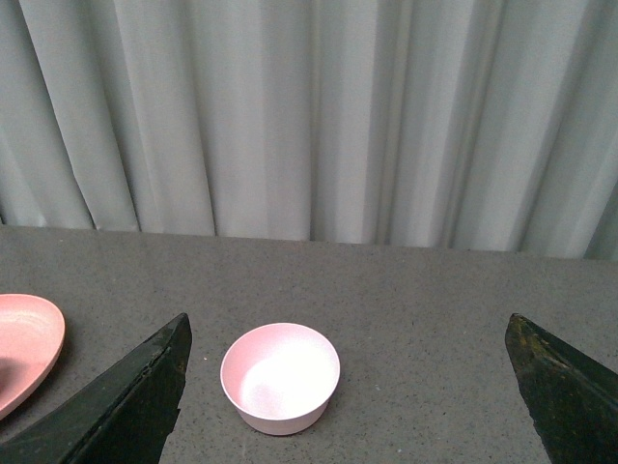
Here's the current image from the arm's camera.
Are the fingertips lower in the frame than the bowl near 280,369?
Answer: nope
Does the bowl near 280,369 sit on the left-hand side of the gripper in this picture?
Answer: yep
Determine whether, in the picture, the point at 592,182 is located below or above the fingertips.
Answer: above
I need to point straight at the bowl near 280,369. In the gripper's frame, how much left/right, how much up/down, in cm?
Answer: left 4.2 centimeters, then down 28.2 centimeters
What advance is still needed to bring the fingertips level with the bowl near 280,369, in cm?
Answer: 22.9 centimeters
